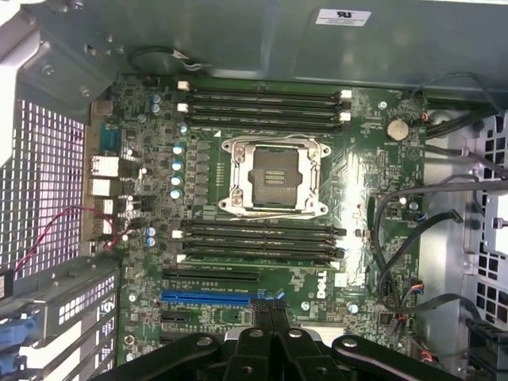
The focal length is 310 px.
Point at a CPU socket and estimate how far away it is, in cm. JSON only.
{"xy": [274, 184], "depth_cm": 29.5}
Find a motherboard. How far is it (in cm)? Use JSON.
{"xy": [244, 188], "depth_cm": 29.1}
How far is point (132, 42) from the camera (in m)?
0.234
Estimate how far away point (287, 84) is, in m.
0.296
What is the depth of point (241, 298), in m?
0.293
